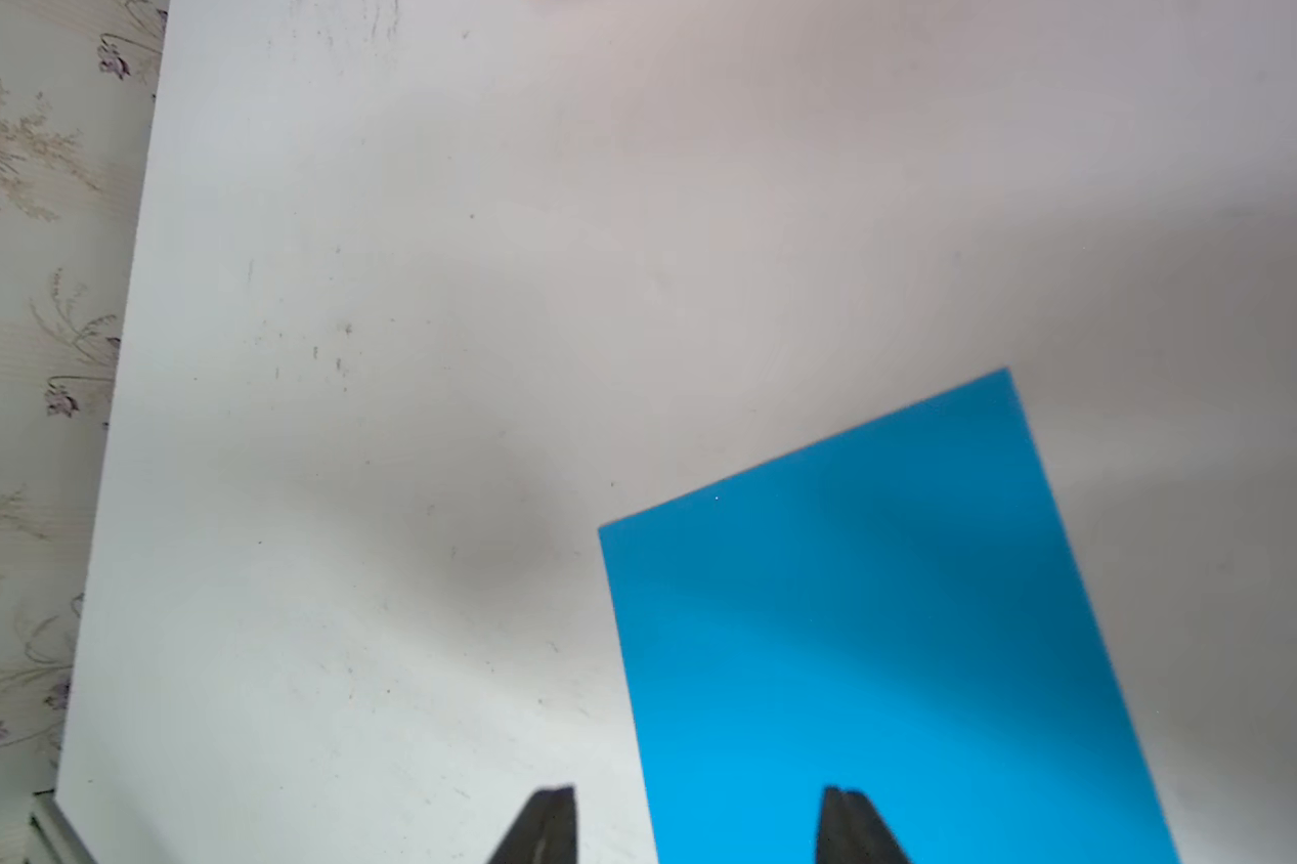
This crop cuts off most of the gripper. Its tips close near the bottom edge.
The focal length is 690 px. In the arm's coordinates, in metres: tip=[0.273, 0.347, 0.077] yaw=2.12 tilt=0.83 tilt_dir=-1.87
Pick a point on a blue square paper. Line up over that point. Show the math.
Blue square paper: at (857, 629)
Going straight down, the gripper lands at: (876, 716)
Error right in the image ≈ -0.004 m
Error up in the image ≈ 0.016 m
Image right, in the arm's axes = (cos(yaw), sin(yaw)) = (cos(2.12), sin(2.12)) = (-0.522, 0.853)
Image up, in the arm's axes = (-sin(yaw), cos(yaw)) = (-0.853, -0.522)
Move = error right · image right + error up · image up = -0.004 · (-0.522, 0.853) + 0.016 · (-0.853, -0.522) = (-0.012, -0.012) m
Goal = tip + move = (0.273, 0.347) + (-0.012, -0.012) = (0.261, 0.335) m
Distance to move = √((-0.012)² + (-0.012)²) = 0.017 m
Lined up before the move (within 0.02 m)? 0.017 < 0.02, so yes
